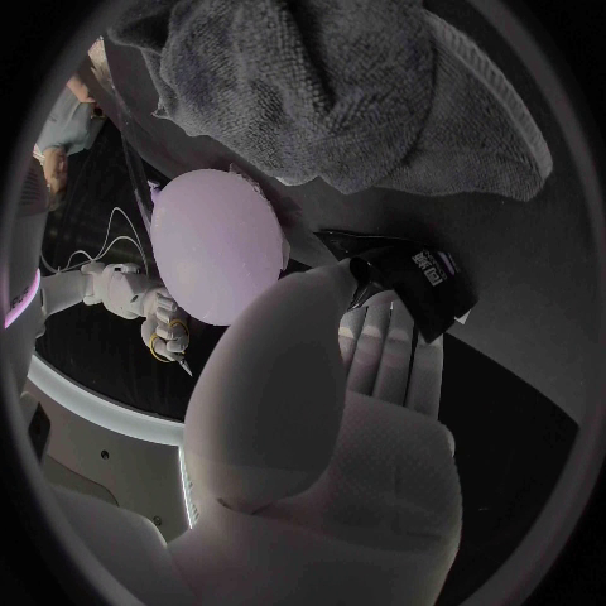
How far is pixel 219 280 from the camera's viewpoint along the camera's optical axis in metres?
0.163

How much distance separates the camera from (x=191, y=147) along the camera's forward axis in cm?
18.0

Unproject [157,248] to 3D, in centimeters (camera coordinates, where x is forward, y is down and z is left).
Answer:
(15.2, -5.1, 17.1)

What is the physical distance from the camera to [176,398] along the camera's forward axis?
1207 millimetres

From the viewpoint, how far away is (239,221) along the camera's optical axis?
0.158 metres

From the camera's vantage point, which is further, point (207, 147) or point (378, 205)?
point (207, 147)

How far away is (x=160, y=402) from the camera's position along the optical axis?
1.112 m

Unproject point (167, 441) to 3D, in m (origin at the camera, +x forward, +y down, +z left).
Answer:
(1.030, 0.985, 1.217)

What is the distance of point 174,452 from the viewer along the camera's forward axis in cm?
101.7

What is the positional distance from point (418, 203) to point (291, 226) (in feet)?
0.625

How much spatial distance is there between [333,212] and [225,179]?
12.1cm

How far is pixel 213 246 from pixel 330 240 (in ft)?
0.400

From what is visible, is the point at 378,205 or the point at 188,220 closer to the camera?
the point at 378,205

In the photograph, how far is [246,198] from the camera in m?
0.164

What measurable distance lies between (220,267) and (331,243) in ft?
0.396

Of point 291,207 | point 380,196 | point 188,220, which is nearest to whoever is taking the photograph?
point 380,196

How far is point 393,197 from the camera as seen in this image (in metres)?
0.085
